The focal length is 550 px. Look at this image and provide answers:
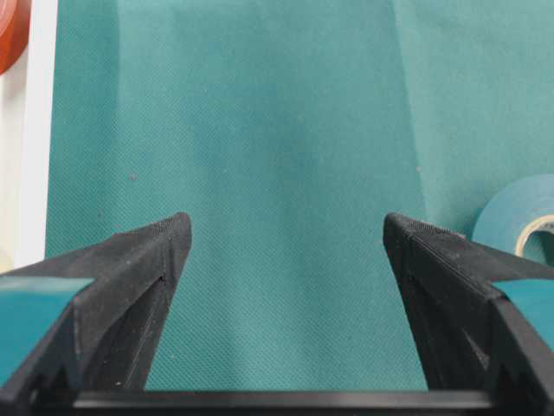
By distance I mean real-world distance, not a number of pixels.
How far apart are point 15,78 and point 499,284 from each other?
0.25 meters

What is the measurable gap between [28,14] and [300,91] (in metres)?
0.14

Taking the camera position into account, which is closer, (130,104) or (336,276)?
(336,276)

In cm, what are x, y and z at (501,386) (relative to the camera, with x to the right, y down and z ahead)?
(3.7, 2.9, 8.7)

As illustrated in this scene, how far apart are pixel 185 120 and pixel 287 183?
57 mm

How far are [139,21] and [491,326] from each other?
0.24 meters

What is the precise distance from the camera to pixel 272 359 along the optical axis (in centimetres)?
22.7

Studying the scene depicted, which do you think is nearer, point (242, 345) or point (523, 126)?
point (242, 345)

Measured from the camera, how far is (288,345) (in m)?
0.23

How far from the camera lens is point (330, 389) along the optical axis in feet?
0.73

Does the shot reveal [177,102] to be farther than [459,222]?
Yes

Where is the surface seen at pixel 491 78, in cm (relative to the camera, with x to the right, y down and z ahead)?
(10.5, -5.9, 25.8)

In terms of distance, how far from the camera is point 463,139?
0.25 meters

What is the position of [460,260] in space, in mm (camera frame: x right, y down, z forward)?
(39, 11, 112)

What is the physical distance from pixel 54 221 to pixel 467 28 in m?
0.21

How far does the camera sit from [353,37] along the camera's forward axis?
268 millimetres

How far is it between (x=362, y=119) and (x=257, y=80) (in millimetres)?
53

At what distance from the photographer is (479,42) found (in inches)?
10.38

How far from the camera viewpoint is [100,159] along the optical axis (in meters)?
0.26

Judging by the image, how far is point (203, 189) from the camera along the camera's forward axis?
0.818 feet

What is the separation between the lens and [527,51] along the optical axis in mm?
261
